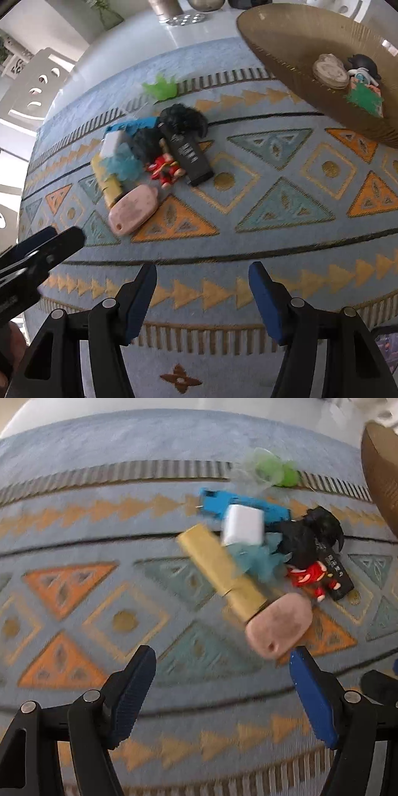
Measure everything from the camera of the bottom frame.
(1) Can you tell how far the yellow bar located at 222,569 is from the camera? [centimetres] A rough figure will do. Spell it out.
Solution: Seventeen centimetres
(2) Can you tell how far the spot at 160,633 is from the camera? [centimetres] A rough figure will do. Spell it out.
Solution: Sixteen centimetres
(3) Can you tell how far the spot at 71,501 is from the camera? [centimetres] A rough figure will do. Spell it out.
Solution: Eighteen centimetres
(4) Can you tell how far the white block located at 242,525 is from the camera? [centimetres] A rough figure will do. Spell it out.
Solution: Sixteen centimetres
